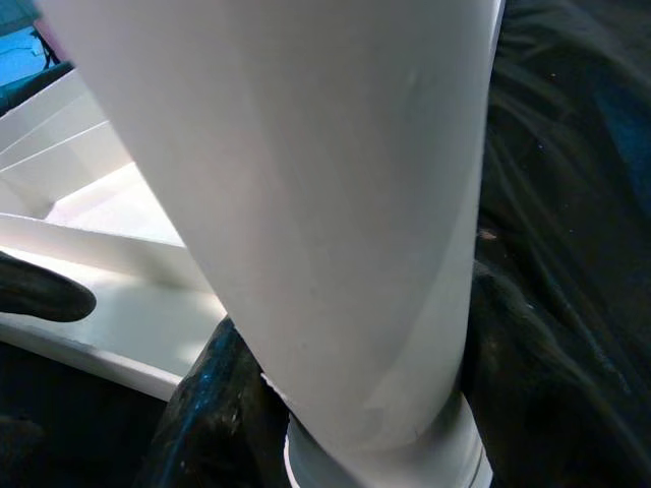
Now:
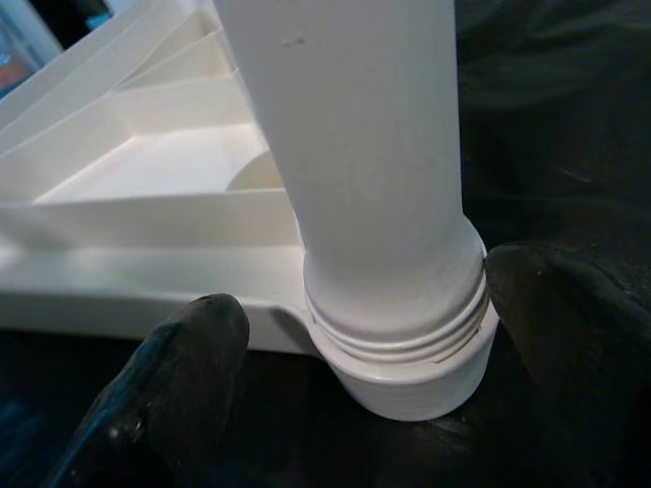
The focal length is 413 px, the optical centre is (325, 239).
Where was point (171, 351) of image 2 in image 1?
on the gripper
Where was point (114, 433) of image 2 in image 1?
on the gripper
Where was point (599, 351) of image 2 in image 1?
on the gripper
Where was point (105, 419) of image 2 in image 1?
on the gripper
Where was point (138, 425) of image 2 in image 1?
on the gripper
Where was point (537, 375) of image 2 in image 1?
on the gripper
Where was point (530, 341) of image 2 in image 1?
on the gripper
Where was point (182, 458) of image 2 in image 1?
on the gripper
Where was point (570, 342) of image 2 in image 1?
on the gripper
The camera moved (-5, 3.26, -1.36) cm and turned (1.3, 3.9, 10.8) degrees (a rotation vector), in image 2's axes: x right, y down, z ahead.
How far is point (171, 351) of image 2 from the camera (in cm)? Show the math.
In image 1: it moves with the camera, so can't triangulate
Depth by eye ≈ 6.9 cm
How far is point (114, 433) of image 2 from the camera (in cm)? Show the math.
In image 1: it moves with the camera, so can't triangulate
Depth by eye ≈ 5.8 cm
